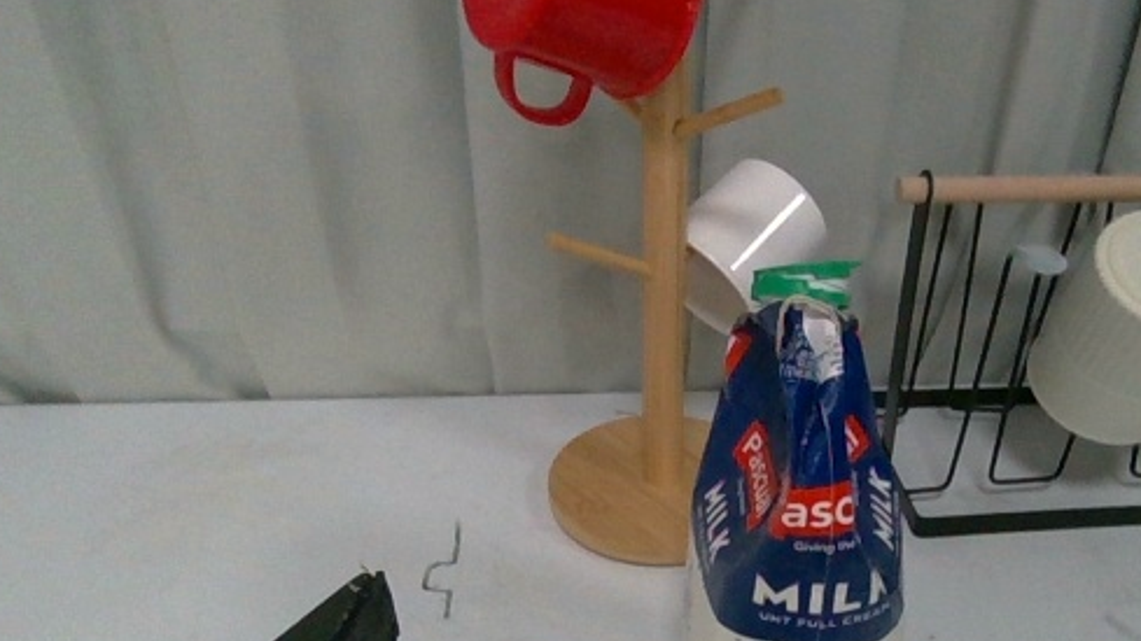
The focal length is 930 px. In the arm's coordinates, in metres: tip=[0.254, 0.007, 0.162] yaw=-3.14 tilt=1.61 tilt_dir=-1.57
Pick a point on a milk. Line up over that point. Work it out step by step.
Milk: pixel (796, 560)
Going straight down, the gripper lands: below the image
Gap right in the image ≈ 0.030 m
Gap up in the image ≈ 0.136 m
Image right, in the arm's axes = (cos(yaw), sin(yaw)) = (cos(-3.14), sin(-3.14)) = (-1.000, -0.002)
Image up, in the arm's axes = (-sin(yaw), cos(yaw)) = (0.002, -1.000)
Move = gap right × image right + gap up × image up = 0.030 × (-1.000, -0.002) + 0.136 × (0.002, -1.000) = (-0.030, -0.136) m
Target = tip + move = (0.254, 0.007) + (-0.030, -0.136) = (0.224, -0.129) m
Length of the move = √((-0.030)² + (-0.136)²) = 0.139 m
Already lined up (within 0.02 m)? 0.139 ≥ 0.02, so no
